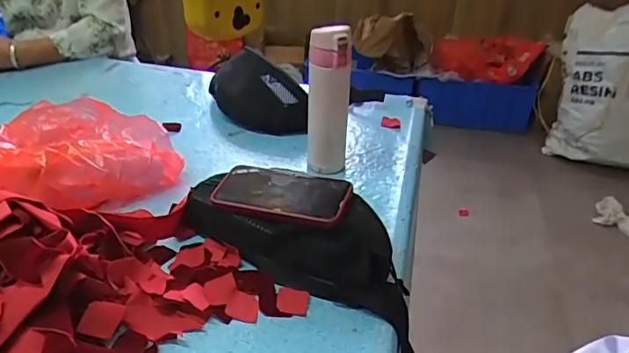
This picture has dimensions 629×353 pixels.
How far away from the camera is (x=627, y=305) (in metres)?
1.535

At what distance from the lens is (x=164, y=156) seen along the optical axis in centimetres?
72.9

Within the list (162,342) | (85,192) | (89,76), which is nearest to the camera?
(162,342)

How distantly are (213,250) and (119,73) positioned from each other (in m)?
0.638

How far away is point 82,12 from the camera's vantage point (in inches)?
46.62

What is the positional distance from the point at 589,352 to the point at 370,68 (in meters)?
2.372

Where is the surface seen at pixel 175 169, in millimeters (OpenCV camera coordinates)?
(-208, -10, 756)

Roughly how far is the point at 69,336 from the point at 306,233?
0.255m

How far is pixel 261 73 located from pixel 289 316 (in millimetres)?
554

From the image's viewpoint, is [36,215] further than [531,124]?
No

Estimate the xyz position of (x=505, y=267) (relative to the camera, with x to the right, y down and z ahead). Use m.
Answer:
(0.623, 0.297, 1.654)

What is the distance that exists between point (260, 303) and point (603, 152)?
1986 mm

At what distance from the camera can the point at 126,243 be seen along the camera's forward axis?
2.031 feet

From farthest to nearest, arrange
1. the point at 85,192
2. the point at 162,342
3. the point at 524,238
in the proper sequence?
1. the point at 524,238
2. the point at 85,192
3. the point at 162,342

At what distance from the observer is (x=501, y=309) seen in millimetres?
1499

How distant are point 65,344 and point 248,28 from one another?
32.7 centimetres

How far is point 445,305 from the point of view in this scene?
58.08 inches

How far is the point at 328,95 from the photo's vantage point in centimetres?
72.0

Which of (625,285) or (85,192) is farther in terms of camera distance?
(625,285)

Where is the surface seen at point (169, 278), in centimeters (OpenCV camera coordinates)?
(-16.5, 11.6, 57.6)

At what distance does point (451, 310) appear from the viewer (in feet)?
4.803

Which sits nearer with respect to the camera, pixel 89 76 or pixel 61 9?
pixel 89 76

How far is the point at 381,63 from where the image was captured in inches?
100.72
